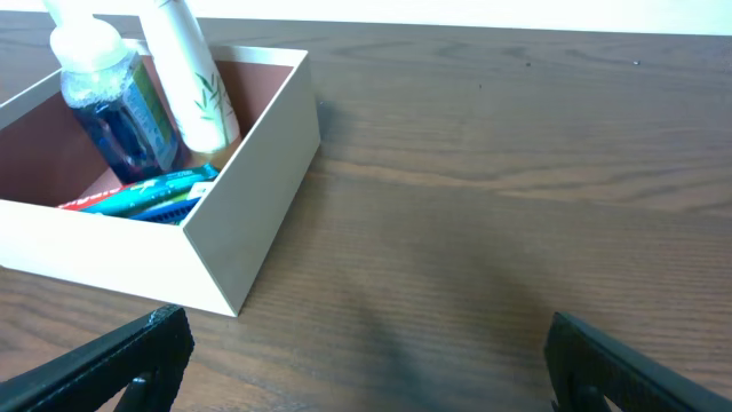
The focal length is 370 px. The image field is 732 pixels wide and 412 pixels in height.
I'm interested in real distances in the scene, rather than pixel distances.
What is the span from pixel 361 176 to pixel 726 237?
0.913 feet

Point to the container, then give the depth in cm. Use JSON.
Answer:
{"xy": [257, 196], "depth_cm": 24.8}

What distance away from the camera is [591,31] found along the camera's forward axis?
20.35 inches

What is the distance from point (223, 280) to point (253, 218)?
0.151 feet

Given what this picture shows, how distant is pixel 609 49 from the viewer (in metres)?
0.477

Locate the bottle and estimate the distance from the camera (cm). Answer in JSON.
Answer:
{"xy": [109, 109], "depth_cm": 25.9}

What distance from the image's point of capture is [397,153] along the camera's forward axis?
348mm

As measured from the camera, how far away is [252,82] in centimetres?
32.8

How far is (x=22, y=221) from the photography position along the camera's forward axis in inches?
7.62

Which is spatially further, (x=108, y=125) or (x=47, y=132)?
(x=47, y=132)

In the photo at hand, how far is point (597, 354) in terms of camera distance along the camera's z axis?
0.247ft

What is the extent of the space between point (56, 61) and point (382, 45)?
1.482 feet

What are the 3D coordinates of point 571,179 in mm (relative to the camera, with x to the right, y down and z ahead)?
(180, -22, 318)

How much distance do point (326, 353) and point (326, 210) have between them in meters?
0.117

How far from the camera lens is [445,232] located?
283mm

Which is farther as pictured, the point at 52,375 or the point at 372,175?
the point at 372,175

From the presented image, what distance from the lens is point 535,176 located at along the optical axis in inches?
12.62

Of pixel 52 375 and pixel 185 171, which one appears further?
pixel 185 171

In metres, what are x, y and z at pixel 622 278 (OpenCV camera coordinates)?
(0.177, 0.050, 0.250)
